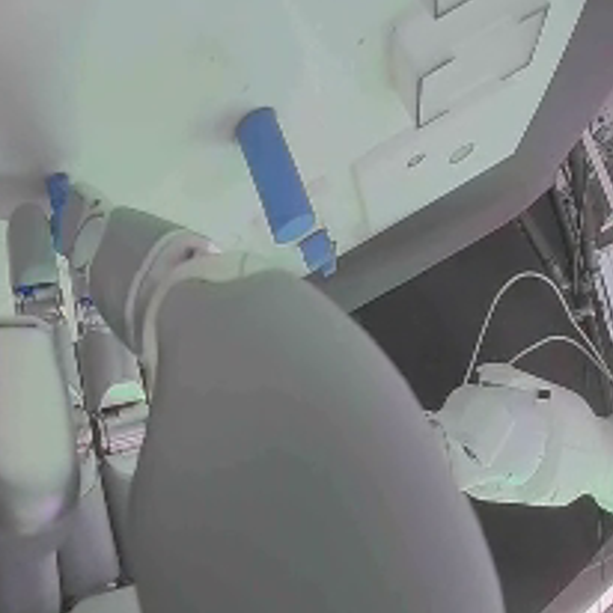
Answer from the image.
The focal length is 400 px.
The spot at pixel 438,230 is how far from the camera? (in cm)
About 54.7cm.
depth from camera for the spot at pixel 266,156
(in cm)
I'd estimate 14.3cm.
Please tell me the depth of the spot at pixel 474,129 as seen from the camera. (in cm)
The depth is 27.2cm.
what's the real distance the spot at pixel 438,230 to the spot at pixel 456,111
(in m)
Just about 0.325m.
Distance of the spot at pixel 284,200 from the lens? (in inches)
Roughly 5.5in.
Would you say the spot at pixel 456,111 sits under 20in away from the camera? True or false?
true
